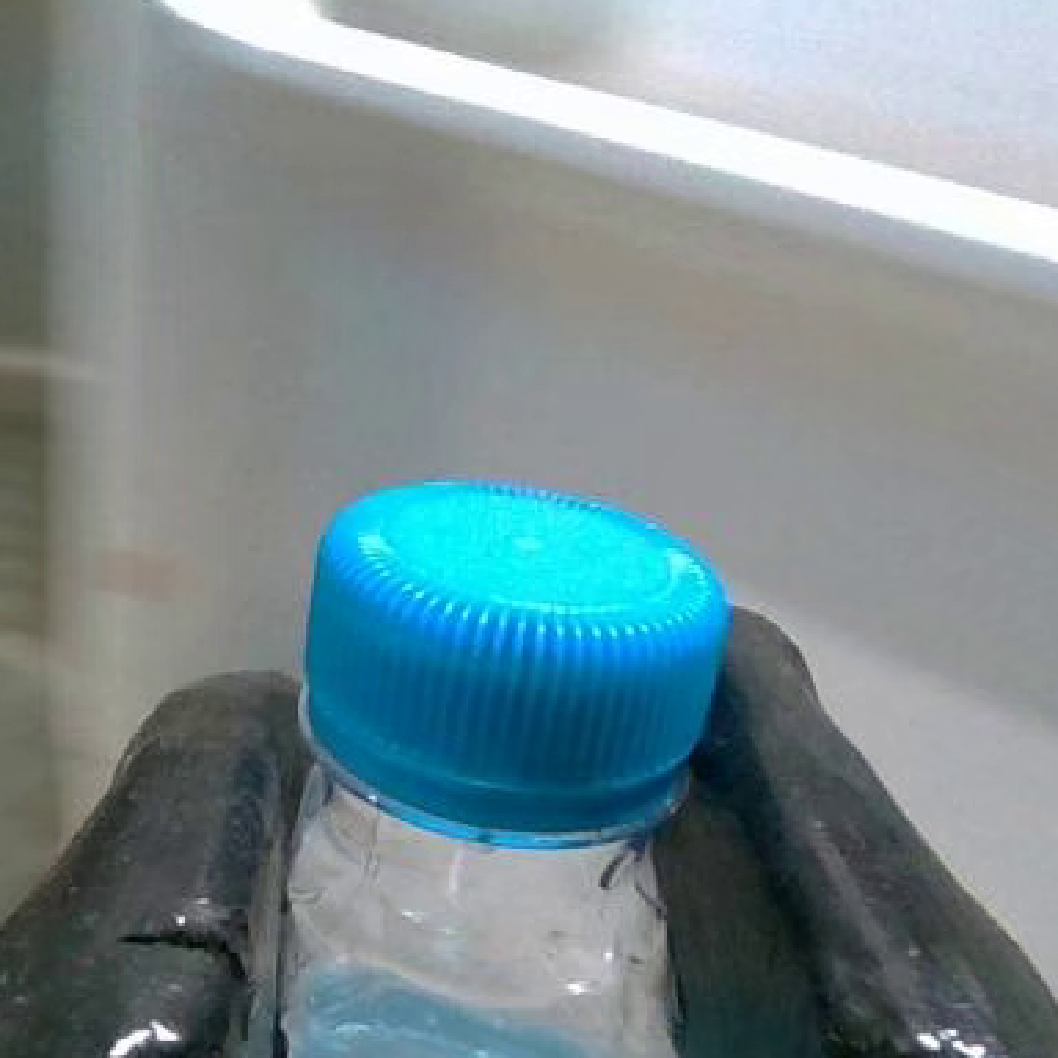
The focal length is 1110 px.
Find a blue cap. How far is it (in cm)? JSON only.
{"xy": [516, 648], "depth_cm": 6.7}
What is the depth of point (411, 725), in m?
0.07
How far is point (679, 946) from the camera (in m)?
0.08
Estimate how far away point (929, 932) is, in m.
0.06
